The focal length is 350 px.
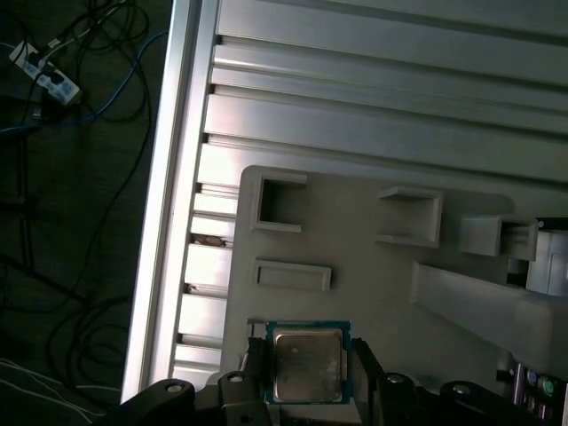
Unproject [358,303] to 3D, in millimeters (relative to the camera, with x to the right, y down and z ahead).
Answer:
(58, 67, 272)

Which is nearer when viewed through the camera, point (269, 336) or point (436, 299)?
point (269, 336)

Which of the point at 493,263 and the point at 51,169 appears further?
the point at 51,169

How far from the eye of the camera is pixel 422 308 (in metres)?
0.274

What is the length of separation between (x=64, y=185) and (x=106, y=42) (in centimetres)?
48.0

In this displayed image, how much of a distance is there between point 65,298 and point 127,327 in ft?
0.709

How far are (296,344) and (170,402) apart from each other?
67 mm

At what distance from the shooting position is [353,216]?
273 millimetres

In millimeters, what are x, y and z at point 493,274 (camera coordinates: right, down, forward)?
(166, 45, 277)

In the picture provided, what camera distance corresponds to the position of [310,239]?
271 millimetres

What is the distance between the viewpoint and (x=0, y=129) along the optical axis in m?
1.041

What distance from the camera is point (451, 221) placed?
27.5 cm

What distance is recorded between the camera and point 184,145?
27.9cm

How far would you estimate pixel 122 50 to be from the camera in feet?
3.663

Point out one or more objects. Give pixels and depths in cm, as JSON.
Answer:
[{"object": "grey parts tray", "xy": [373, 293], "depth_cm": 27.3}, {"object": "ribbed bench", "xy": [399, 133], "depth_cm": 28.3}, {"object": "cpu", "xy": [306, 364], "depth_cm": 15.1}]

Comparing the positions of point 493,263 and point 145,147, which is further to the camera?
point 145,147

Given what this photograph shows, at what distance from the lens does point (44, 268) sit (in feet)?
3.604
